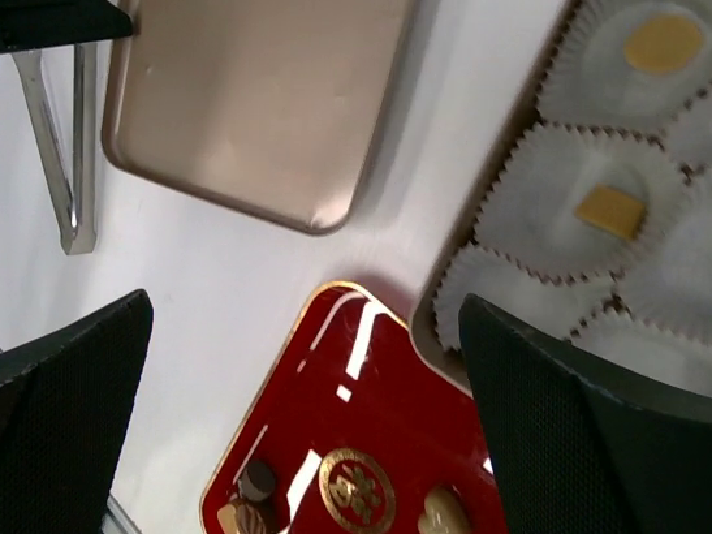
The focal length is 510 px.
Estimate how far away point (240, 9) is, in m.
0.31
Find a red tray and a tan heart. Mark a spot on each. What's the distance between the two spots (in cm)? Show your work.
Red tray: pixel (350, 400), depth ≈ 31.7 cm
Tan heart: pixel (443, 524), depth ≈ 27.4 cm
Offset across the image ≈ 7.2 cm
Depth offset = 31.7 - 27.4 = 4.3 cm
Total distance = sqrt(offset across the image^2 + depth offset^2) = sqrt(7.2^2 + 4.3^2) = 8.4 cm
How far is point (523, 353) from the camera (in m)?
0.10
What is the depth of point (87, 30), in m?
0.31
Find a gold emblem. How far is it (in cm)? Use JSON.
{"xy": [356, 489], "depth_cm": 31.8}
